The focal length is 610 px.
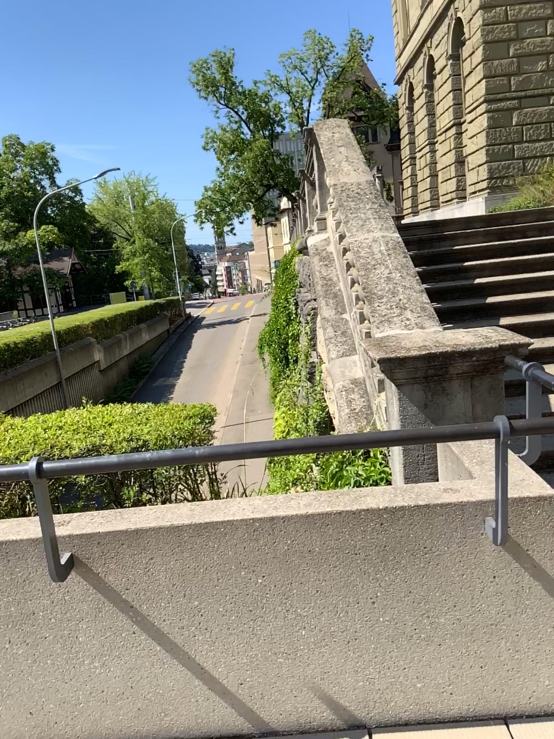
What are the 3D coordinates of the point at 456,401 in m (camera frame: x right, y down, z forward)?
(0.81, 0.18, 2.75)

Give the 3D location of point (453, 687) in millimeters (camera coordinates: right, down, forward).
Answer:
(587, 1078, 2035)

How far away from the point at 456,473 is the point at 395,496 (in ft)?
1.26

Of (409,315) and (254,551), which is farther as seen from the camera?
(409,315)

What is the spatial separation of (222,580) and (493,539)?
2.85 feet

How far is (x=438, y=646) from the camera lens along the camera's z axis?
6.60 feet

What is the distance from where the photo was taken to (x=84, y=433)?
3.07m

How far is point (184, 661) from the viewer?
2037 millimetres

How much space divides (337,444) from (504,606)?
0.94 m

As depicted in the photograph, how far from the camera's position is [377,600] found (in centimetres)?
198

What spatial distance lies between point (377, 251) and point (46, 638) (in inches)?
108

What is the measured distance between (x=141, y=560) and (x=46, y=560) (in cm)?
30

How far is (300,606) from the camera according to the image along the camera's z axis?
1991 millimetres

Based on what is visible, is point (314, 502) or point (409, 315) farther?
point (409, 315)

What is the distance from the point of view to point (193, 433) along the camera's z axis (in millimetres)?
3016

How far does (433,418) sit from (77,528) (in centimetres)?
161

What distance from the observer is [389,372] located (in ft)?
8.91

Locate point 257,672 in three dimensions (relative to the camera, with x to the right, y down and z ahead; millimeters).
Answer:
(-63, 1033, 2041)

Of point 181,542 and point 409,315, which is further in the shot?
point 409,315

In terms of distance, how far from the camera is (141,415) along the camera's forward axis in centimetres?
302

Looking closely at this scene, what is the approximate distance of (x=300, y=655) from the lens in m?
2.03
